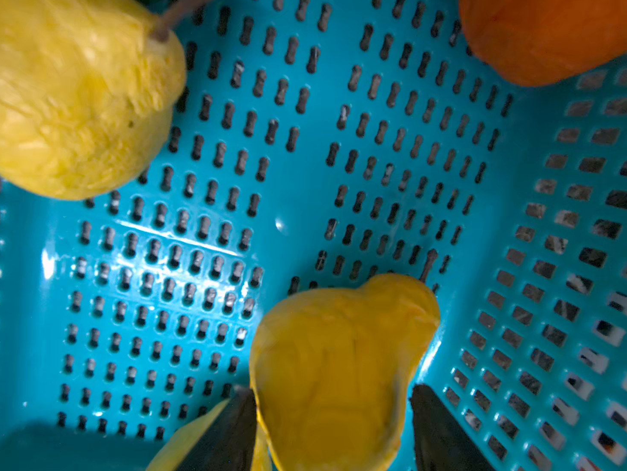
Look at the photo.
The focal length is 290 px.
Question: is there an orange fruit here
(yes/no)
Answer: yes

